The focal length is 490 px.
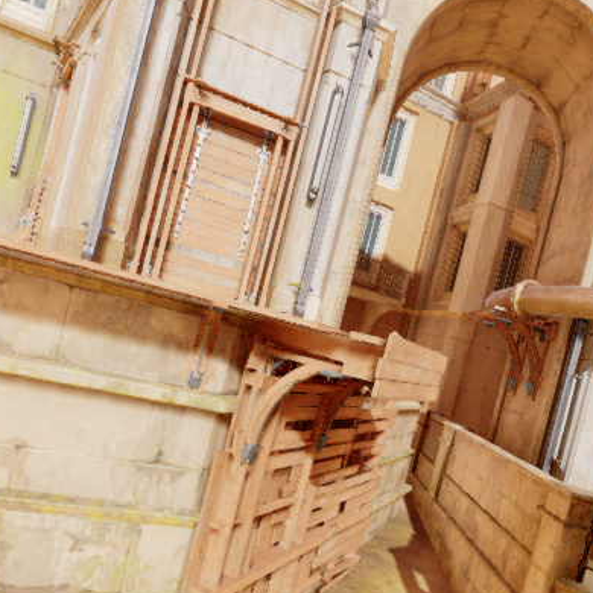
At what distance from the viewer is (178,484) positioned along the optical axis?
16.4 feet

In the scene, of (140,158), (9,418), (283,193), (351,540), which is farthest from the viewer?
(351,540)

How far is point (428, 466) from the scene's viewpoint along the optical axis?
40.2 ft

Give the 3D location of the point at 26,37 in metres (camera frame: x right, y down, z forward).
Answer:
(-5.46, -5.22, 11.52)

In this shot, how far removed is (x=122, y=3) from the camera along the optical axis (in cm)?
693

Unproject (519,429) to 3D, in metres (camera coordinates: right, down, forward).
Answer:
(4.49, 2.68, 9.08)

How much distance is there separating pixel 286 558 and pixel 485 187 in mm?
14994

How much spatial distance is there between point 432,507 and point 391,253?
10.8 meters

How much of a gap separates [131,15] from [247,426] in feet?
17.8

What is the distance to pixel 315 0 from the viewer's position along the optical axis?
26.0 ft

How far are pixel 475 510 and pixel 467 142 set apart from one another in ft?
50.7

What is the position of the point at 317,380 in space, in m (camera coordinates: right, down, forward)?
(0.29, 1.11, 6.14)

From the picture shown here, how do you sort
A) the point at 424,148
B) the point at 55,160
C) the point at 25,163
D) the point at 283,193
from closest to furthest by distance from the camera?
the point at 283,193
the point at 55,160
the point at 25,163
the point at 424,148

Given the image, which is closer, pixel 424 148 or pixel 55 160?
pixel 55 160

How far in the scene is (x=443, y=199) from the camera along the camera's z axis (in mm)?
19690

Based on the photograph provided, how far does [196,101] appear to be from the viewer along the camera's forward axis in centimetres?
707

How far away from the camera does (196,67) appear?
23.2 ft

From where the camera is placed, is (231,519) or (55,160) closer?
(231,519)

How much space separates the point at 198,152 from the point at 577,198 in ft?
24.2

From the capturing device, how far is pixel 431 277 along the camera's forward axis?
19361mm

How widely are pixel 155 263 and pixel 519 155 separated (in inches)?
585

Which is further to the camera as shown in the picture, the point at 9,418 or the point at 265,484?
the point at 265,484

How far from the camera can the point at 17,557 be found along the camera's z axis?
15.0 ft
